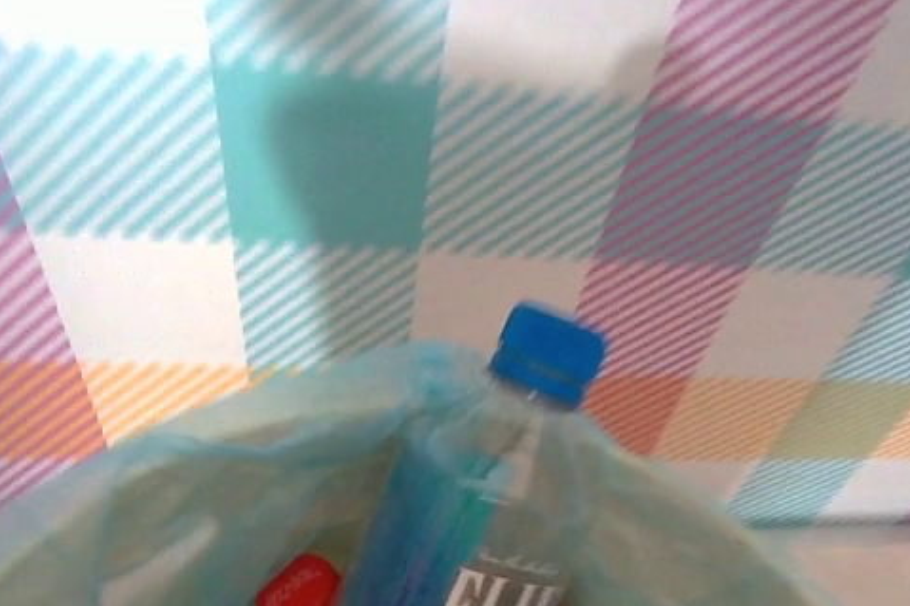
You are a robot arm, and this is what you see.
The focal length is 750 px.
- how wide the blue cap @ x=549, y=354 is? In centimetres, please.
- ~2.9cm
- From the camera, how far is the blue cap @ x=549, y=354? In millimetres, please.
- ~209mm
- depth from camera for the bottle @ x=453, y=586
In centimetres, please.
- ~20.3cm
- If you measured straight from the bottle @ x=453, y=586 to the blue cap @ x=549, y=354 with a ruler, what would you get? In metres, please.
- ~0.069m
